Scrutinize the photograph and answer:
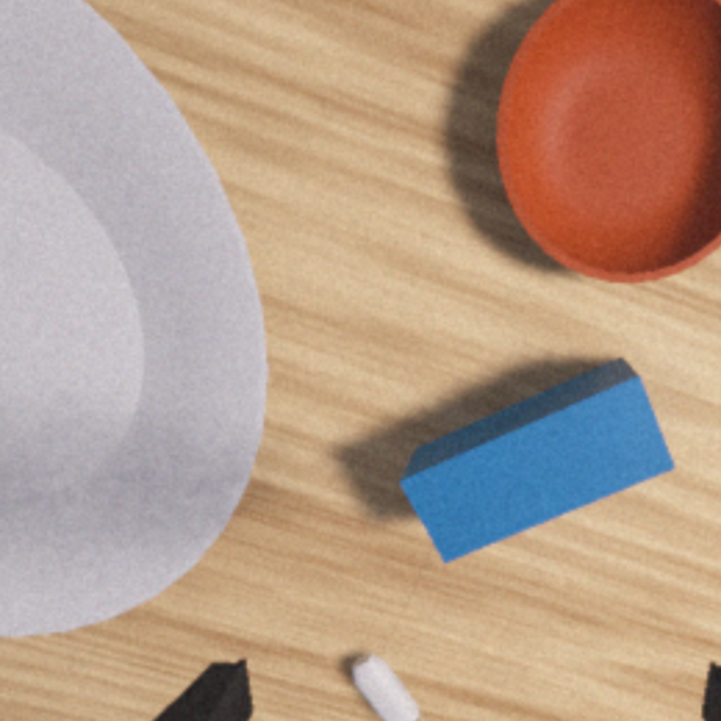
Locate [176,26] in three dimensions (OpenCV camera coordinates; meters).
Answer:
(-0.051, -0.101, 0.254)

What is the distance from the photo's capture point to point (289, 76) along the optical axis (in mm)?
247

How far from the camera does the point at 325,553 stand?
27.3 cm

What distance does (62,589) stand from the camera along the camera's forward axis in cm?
28.3

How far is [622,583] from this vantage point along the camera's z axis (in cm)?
24.4

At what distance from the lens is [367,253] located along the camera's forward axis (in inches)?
9.82

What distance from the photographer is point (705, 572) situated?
23.4 cm

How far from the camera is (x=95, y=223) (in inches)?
10.53

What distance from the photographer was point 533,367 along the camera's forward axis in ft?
0.788
